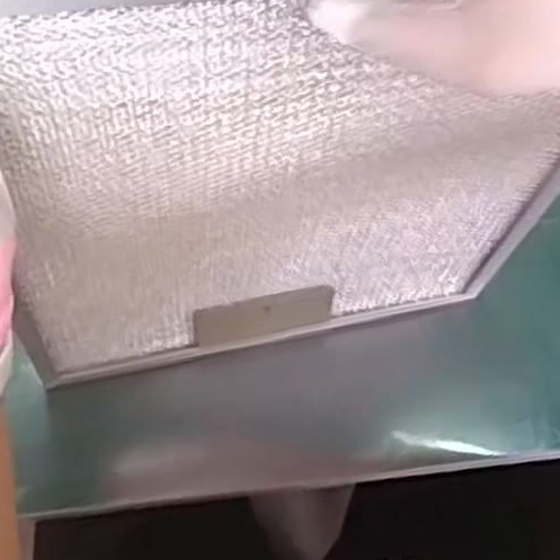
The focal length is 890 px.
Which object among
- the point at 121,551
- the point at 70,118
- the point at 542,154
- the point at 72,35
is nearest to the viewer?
the point at 72,35

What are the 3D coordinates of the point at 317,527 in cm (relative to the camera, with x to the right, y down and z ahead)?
(4.6, 32.2, 125.4)

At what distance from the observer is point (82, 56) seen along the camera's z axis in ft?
0.946

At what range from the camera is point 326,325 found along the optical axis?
58.3 centimetres

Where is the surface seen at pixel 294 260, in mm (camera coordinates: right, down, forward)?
(7, -12, 486)

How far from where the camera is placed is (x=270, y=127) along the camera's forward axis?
13.56 inches

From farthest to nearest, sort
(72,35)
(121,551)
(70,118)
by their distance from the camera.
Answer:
1. (121,551)
2. (70,118)
3. (72,35)

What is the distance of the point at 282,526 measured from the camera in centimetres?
122.4

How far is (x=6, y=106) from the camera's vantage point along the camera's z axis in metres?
0.305

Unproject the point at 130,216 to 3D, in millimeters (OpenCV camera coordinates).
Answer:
(-67, -29, 392)

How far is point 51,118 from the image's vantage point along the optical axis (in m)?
0.316

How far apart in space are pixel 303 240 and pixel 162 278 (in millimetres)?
77

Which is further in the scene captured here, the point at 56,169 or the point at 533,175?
the point at 533,175

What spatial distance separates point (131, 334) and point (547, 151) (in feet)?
0.837

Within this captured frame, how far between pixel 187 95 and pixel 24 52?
6.2cm

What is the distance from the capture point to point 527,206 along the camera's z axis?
0.469m

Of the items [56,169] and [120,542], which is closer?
[56,169]

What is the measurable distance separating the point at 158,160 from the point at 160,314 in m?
0.176

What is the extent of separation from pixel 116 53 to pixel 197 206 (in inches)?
4.52

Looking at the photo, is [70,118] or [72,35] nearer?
[72,35]

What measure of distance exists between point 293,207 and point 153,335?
0.498ft

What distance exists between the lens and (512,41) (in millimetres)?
237

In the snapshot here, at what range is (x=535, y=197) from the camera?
45.7cm
